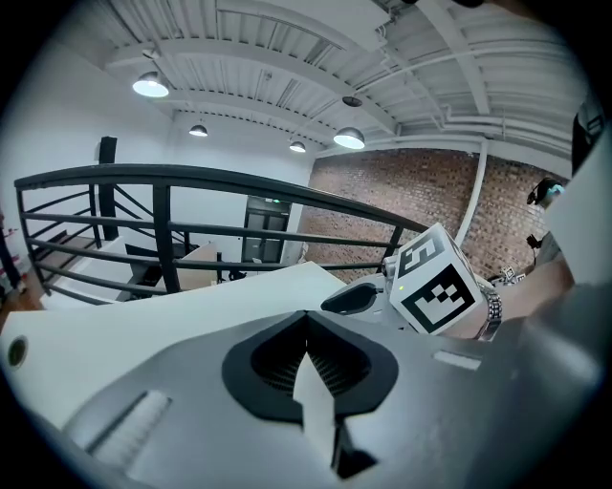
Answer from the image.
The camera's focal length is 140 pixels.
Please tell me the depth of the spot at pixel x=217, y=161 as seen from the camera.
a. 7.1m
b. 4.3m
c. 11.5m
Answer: b
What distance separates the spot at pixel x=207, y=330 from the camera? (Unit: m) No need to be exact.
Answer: 0.2m.
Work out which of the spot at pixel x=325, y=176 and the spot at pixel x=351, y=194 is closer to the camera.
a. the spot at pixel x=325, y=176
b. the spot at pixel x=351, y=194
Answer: b
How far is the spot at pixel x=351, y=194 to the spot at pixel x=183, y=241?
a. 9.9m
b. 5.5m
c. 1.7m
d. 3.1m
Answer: b
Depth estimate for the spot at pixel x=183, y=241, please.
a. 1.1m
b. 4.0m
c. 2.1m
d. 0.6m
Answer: b
